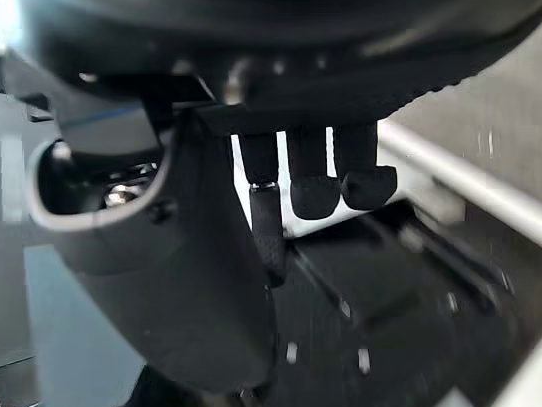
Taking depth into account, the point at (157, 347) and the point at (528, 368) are 10 in apart.
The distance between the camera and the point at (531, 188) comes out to 20 in.
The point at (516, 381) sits 8 in from the camera.
